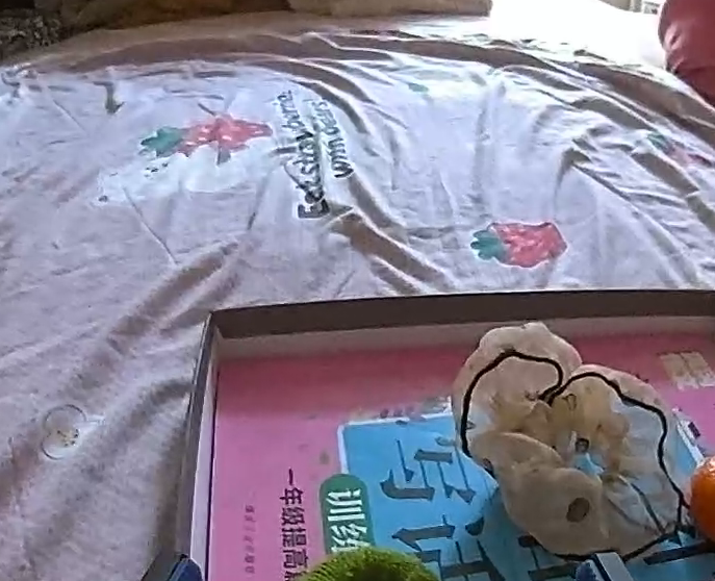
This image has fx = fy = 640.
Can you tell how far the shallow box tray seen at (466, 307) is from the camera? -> 335 millimetres
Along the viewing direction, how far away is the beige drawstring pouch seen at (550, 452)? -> 220 millimetres
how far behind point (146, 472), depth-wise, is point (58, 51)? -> 644 millimetres
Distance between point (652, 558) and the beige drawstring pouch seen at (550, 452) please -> 68 millimetres
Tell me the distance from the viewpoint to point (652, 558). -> 223 millimetres
